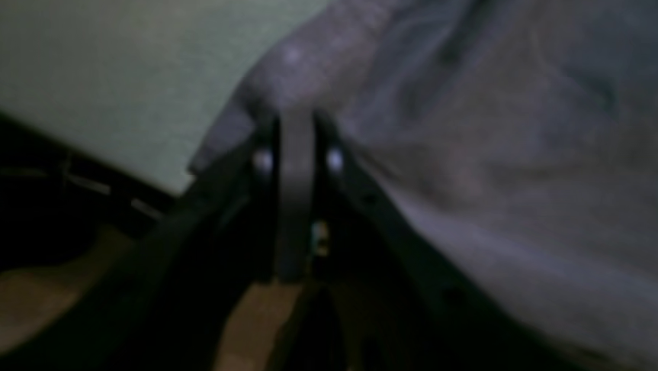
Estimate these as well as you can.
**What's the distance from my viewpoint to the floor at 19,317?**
Approximately 77.4 centimetres.

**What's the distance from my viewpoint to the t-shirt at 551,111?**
Approximately 13.5 centimetres.

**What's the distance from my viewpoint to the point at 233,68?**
Approximately 12.4 centimetres.

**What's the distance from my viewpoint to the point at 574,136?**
Approximately 13.8 centimetres.

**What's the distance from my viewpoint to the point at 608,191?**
Approximately 14.5 centimetres.

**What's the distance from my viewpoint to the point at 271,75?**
Approximately 12.1 centimetres.

